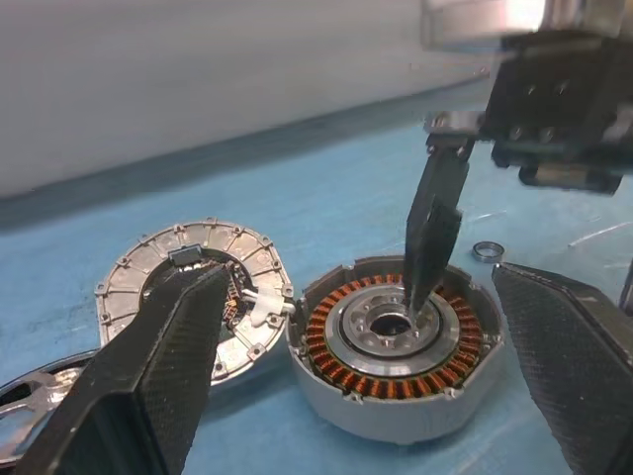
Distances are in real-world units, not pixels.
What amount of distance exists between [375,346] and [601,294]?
0.102m

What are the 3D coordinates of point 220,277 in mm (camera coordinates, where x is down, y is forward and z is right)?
(9, 98, -25)

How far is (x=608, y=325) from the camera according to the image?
0.212ft

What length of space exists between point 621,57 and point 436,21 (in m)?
0.056

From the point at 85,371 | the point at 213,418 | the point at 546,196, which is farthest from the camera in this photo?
the point at 546,196

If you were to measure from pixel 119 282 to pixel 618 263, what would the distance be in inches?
11.08

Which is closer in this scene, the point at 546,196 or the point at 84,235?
the point at 546,196

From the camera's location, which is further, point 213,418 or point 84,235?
point 84,235

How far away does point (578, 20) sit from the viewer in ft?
0.365

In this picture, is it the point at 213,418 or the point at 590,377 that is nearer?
the point at 590,377

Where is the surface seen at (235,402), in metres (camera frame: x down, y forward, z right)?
(0.075, 0.180, -0.038)

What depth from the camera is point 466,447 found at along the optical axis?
148 millimetres

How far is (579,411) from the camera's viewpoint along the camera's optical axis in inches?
2.72

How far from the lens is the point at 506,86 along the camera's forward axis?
130 millimetres

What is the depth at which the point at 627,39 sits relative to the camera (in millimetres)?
114

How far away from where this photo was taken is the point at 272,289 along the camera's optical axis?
0.191 meters

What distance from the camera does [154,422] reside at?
0.208ft

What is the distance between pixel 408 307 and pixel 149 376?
0.418 ft

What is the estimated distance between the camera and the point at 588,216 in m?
0.275

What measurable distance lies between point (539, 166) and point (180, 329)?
0.474ft

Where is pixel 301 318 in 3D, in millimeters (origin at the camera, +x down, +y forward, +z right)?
(37, 188, -8)

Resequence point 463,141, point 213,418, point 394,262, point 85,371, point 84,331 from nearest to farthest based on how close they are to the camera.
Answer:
point 85,371, point 463,141, point 213,418, point 394,262, point 84,331
